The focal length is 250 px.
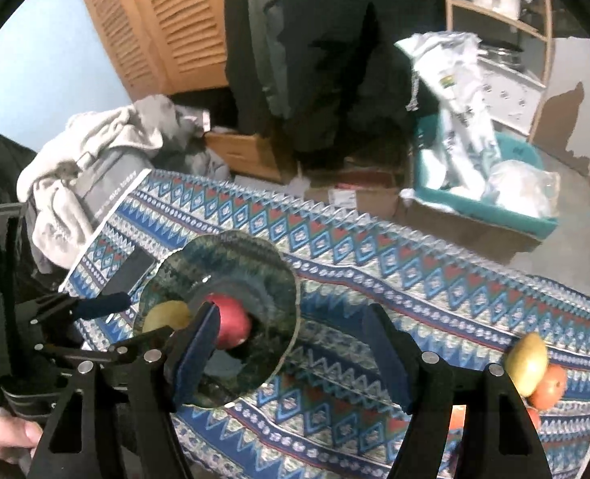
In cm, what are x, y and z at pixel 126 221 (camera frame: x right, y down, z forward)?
(-36.9, -4.2, 45.6)

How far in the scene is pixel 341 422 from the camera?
0.211 m

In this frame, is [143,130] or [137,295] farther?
[143,130]

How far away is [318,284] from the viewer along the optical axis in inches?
12.50

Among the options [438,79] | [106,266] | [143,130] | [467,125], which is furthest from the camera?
[143,130]

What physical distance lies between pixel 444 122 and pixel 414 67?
122 mm

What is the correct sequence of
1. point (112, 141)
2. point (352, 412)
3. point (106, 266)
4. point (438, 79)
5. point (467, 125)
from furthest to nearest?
point (112, 141), point (106, 266), point (467, 125), point (438, 79), point (352, 412)

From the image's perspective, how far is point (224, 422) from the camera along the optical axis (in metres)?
0.233

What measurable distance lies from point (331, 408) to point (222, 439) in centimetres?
13.8

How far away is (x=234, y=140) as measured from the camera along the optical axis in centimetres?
84.8

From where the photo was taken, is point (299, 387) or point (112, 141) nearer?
point (299, 387)

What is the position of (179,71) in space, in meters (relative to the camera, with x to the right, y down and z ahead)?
(-0.389, -0.579, 0.642)

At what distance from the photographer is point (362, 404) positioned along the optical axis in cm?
22.3

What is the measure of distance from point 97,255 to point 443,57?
804mm

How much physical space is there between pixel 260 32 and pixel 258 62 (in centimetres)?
8.0

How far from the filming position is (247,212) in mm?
404

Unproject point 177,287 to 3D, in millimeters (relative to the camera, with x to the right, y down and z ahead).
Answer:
(-183, 75, 351)

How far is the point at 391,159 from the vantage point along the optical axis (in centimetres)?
74.5

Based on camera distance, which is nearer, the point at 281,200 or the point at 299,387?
the point at 299,387

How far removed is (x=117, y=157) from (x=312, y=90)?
48.7 cm

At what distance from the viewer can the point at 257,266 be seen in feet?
1.144

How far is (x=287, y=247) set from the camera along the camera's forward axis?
1.196 feet

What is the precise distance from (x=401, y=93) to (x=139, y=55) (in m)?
0.932
